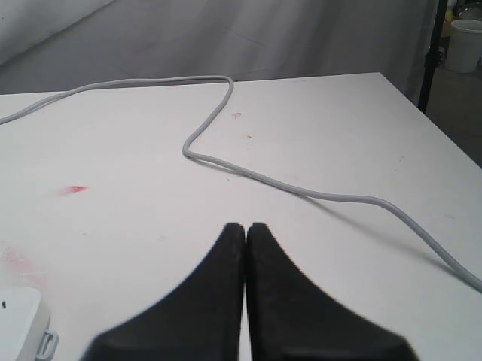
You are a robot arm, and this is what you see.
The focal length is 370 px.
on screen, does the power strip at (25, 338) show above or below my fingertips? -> Below.
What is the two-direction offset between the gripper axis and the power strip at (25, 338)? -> 5.7 inches to the left / 4.9 inches down.
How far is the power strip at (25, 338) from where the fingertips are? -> 8.4 inches.
